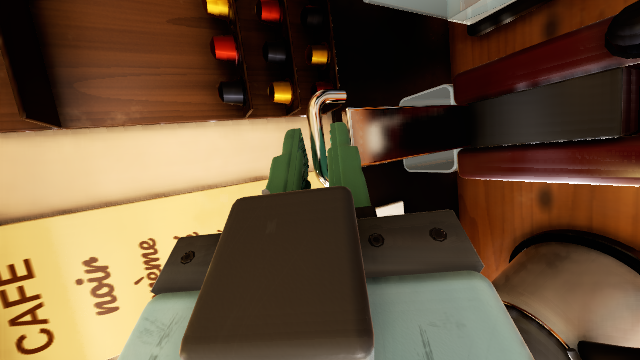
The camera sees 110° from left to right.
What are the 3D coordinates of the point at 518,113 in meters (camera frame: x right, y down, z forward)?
(0.181, -0.061, 0.207)

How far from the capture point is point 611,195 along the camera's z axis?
1.042 ft

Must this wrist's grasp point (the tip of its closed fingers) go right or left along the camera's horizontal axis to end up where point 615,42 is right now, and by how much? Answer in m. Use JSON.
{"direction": "right", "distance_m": 0.183}

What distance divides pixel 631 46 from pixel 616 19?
1.9cm

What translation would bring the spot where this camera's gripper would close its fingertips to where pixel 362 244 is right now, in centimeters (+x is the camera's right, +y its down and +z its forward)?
(1.4, 4.5, -8.9)

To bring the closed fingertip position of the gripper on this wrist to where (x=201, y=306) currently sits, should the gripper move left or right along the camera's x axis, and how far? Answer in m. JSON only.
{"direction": "left", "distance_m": 0.020}

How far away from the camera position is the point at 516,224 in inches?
16.72

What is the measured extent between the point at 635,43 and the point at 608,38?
1.3 centimetres

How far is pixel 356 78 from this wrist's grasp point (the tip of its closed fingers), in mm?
269

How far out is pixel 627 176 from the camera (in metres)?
0.159

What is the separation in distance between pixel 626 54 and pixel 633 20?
3.0 centimetres

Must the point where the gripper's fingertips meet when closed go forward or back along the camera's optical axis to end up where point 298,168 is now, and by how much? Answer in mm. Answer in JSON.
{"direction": "back", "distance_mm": 39}

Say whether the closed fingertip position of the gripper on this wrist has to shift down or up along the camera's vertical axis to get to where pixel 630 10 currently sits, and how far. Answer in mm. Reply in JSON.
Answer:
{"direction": "up", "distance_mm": 73}

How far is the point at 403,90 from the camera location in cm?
42.4

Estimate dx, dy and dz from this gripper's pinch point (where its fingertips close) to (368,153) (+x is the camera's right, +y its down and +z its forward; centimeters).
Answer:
(3.8, 0.5, 1.5)

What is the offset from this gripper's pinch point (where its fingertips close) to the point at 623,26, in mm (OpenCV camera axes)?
(180, -65, -22)

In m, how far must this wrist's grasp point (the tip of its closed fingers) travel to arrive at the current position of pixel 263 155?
0.188

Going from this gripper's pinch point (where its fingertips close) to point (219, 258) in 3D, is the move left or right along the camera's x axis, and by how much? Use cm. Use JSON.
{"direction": "left", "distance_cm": 2.0}

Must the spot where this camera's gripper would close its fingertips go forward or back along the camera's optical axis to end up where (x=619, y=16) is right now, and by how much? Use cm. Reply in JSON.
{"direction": "back", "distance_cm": 2.0}

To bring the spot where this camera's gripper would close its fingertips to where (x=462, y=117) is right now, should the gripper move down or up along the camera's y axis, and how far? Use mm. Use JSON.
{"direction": "up", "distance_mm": 38}
